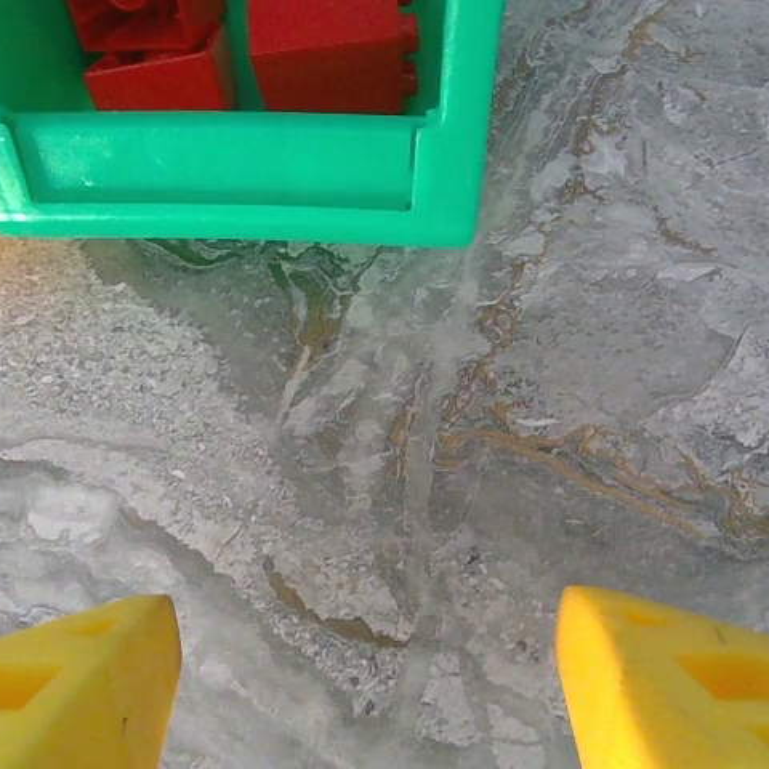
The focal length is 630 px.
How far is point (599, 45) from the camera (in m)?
0.19
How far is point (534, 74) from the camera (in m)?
0.19
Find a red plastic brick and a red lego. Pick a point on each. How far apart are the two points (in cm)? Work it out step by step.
Red plastic brick: pixel (111, 24), depth ≈ 17.4 cm
Red lego: pixel (324, 55), depth ≈ 15.7 cm
Gap across the image ≈ 6.3 cm
Depth gap = 17.4 − 15.7 = 1.7 cm
Distance = √(gap across the image² + depth gap²) = √(6.3² + 1.7²) = 6.5 cm
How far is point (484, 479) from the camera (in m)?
0.16
